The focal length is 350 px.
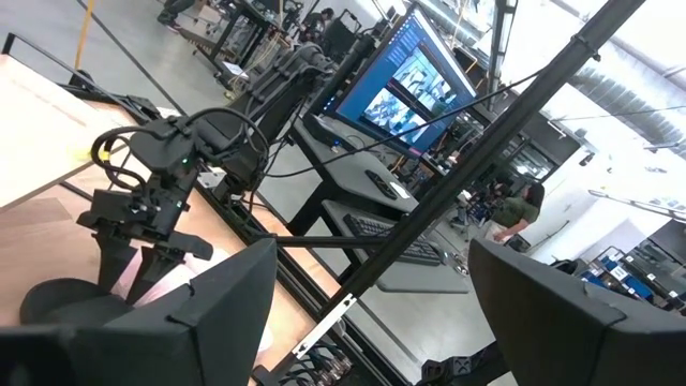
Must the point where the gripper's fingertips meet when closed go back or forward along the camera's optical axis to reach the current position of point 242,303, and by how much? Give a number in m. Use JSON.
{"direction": "back", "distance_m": 0.031}

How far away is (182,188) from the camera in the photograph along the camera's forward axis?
0.463 metres

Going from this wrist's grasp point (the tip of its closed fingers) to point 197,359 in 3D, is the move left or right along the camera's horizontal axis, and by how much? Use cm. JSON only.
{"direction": "left", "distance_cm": 3.6}

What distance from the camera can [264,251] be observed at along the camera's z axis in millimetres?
94

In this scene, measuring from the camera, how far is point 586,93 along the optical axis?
374.0 cm

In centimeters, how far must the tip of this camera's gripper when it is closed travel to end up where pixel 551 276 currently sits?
4.8

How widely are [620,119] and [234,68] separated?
4283mm

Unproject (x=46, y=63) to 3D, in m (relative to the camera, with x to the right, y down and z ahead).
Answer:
(-1.953, -0.865, 2.239)

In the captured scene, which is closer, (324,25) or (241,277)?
(241,277)

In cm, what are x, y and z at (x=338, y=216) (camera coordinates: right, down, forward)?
(-2.3, 5.9, 104.6)

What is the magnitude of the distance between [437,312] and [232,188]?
2.914 meters

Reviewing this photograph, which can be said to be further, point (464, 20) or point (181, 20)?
point (464, 20)

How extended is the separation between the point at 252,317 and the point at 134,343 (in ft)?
0.137

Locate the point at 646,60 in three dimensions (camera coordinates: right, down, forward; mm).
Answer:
(2969, -1339, 3385)

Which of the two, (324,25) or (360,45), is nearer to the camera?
(360,45)

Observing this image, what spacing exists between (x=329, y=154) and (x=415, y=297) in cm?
231.7

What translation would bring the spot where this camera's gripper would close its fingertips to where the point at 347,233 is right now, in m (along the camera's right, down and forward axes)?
(-0.005, 0.086, 0.884)

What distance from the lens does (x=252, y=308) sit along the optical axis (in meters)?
0.084

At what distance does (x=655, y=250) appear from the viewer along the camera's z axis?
4173mm

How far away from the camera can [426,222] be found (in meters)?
0.619

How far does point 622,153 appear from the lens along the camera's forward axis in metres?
4.403

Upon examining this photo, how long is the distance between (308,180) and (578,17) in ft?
10.759

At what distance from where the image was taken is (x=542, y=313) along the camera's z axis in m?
0.074

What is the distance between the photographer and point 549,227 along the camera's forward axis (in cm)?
475.1

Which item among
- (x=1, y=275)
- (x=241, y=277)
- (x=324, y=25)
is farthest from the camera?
(x=324, y=25)

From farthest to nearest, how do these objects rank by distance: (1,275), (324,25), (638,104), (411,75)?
(324,25) > (638,104) > (411,75) > (1,275)

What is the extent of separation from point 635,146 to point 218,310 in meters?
5.666
